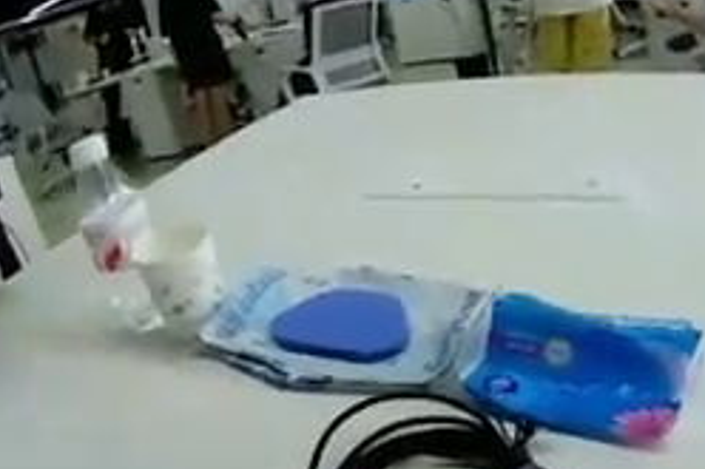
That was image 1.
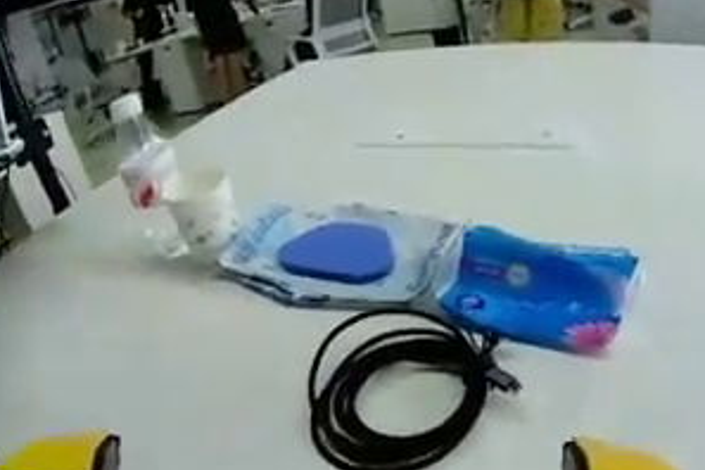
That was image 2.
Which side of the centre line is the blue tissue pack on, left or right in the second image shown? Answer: Right
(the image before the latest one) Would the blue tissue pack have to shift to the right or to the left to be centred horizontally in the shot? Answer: Left
